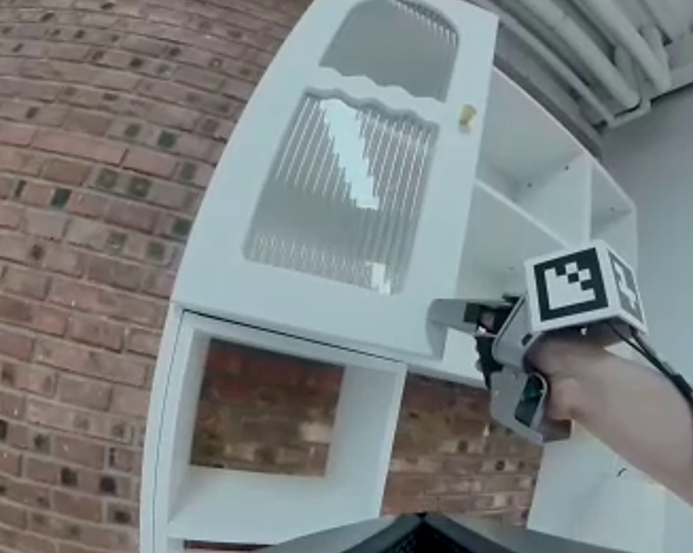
Measured from the camera, the spot at pixel x=486, y=189 is 535 mm away.
The spot at pixel x=626, y=227 has a depth from the camera of 784 mm.
Checking the spot at pixel x=484, y=291 against the spot at pixel x=638, y=238, the farther from the camera turns out to be the spot at pixel x=638, y=238.
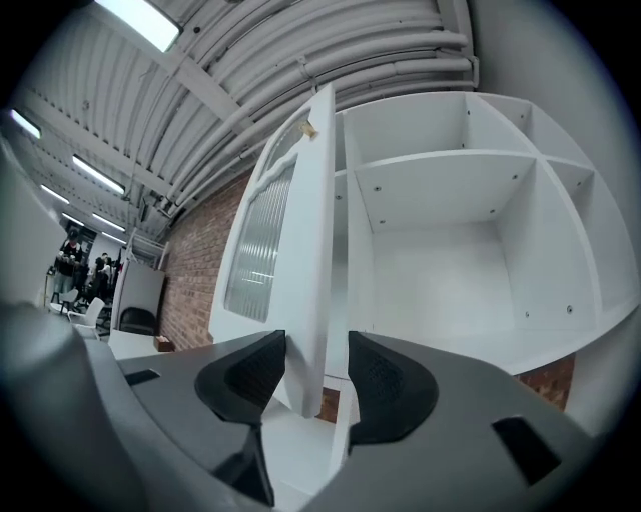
Measured from the camera, the spot at pixel x=242, y=183 is 1183 mm away.
The spot at pixel x=265, y=351 has a depth from the camera of 84 mm.
Checking the spot at pixel x=328, y=174 against the spot at pixel x=251, y=143, the farther from the camera turns out to be the spot at pixel x=251, y=143.
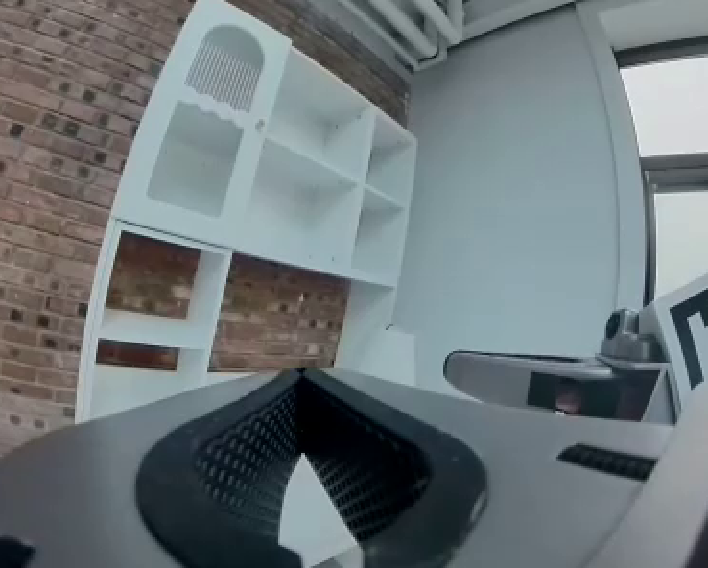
Measured from the camera, the spot at pixel x=319, y=236 is 1056 mm away.
The spot at pixel x=505, y=50 has a depth from the camera of 1294 mm.
Checking the spot at pixel x=254, y=421 against the spot at pixel x=321, y=304, the farther from the camera turns out to be the spot at pixel x=321, y=304.
